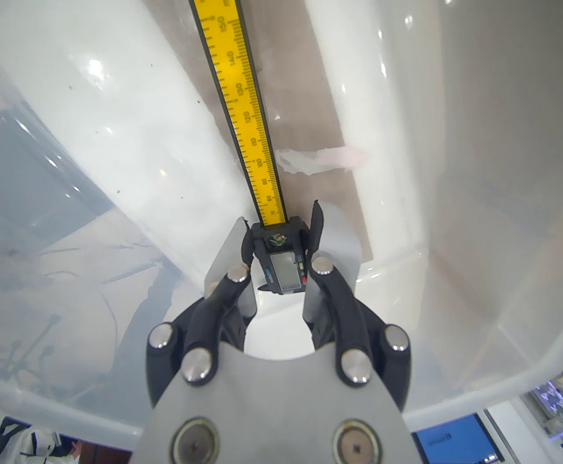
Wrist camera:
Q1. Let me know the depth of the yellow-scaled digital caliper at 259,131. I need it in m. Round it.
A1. Roughly 0.09m.

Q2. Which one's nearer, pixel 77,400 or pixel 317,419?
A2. Pixel 317,419 is closer.

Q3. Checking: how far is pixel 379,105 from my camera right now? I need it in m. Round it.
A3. It's roughly 0.10m from the lens.

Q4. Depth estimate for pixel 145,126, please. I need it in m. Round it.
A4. It's 0.10m away.

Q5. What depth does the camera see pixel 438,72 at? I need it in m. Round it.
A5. Its depth is about 0.09m.

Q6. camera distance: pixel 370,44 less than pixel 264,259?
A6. Yes

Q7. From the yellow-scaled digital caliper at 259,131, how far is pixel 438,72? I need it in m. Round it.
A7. Close to 0.08m.

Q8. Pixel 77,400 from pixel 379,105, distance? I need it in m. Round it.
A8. Best guess: 0.18m.

